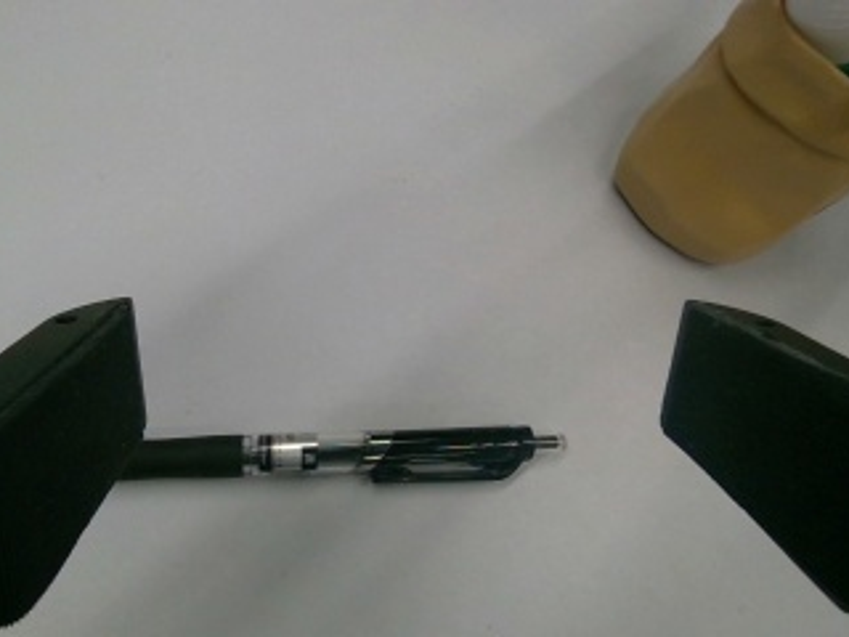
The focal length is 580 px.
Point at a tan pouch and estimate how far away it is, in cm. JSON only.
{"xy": [754, 141], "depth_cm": 17.6}
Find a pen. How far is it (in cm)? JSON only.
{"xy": [462, 455], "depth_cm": 17.1}
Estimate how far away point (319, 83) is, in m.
0.227
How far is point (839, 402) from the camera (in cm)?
7.0
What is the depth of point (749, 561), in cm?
17.7
